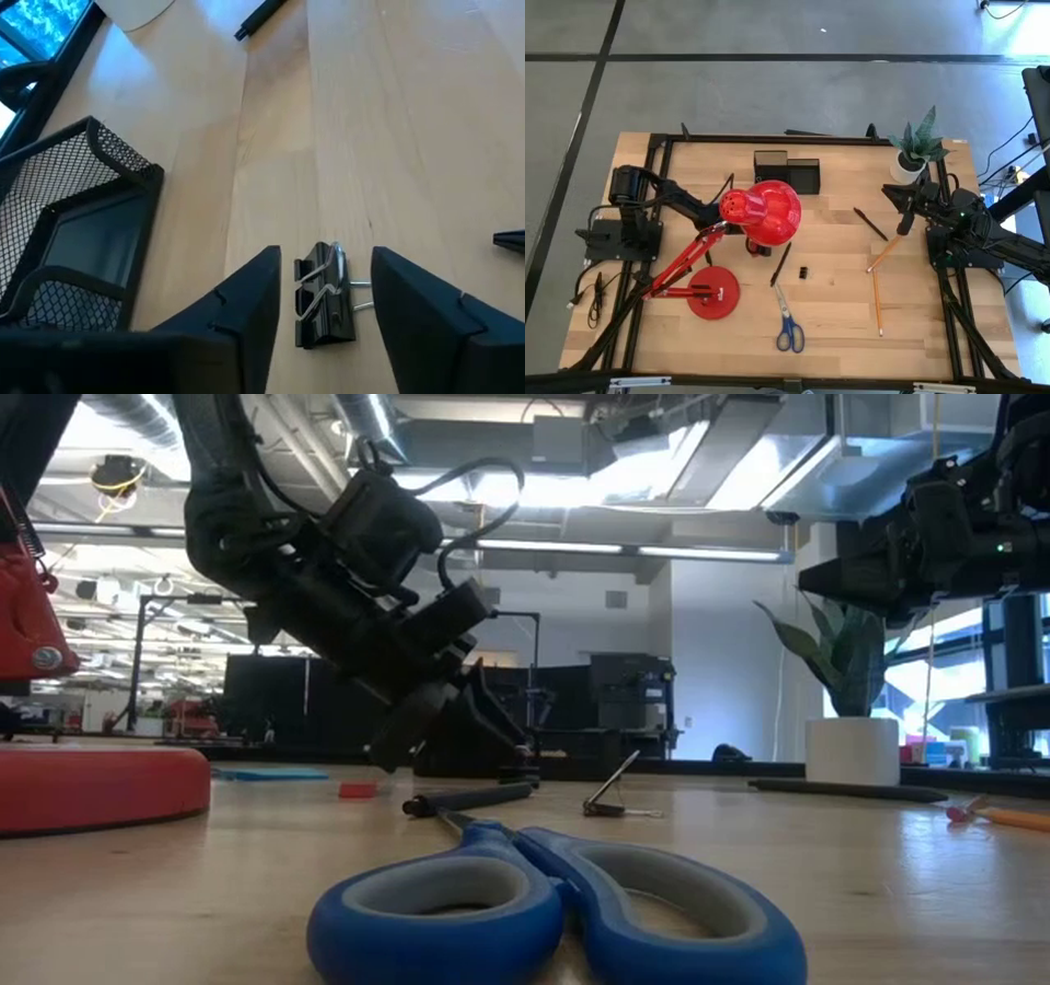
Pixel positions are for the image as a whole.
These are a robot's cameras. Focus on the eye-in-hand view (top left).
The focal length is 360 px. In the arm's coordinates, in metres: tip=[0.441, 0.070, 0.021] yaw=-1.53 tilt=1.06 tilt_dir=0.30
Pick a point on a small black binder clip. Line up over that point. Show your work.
Small black binder clip: at (324, 298)
Spot straight below the gripper: (348, 286)
Error right in the picture: about -0.008 m
Error up in the picture: about -0.005 m
Picture right, in the arm's axes = (cos(yaw), sin(yaw)) = (cos(-1.53), sin(-1.53)) = (0.041, -0.999)
Picture up, in the arm's axes = (-sin(yaw), cos(yaw)) = (0.999, 0.041)
Move = error right * picture right + error up * picture up = -0.008 * (0.041, -0.999) + (-0.005) * (0.999, 0.041) = (-0.005, 0.008) m
Target = tip + move = (0.441, 0.070) + (-0.005, 0.008) = (0.436, 0.078) m
Length of the move = sqrt((-0.005)^2 + 0.008^2) = 0.009 m
Lined up already (within 0.02 m)? 0.009 < 0.02, so yes
